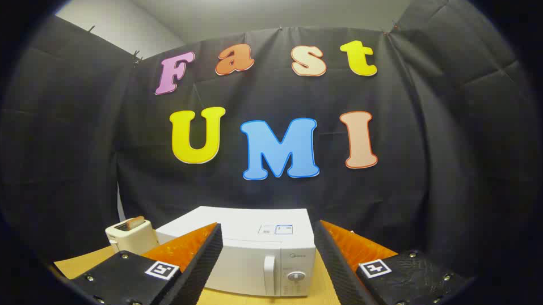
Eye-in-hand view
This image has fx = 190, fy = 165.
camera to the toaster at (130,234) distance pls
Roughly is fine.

The range from the camera to the toaster at (130,234) is 0.45 metres.

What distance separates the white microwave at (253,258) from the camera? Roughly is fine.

The distance from the camera to the white microwave at (253,258) is 0.34 metres.

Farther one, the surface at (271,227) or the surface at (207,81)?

Between the surface at (271,227) and the surface at (207,81), the greater distance from the camera belongs to the surface at (207,81).

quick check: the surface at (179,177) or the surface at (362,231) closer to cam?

Measured from the camera, the closer of the surface at (179,177) and the surface at (362,231) is the surface at (362,231).

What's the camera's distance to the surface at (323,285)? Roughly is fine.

The surface at (323,285) appears at a camera distance of 0.41 metres.

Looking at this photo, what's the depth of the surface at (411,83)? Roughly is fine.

The range from the camera to the surface at (411,83) is 0.66 metres.

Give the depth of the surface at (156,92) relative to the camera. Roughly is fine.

The depth of the surface at (156,92) is 0.90 metres.

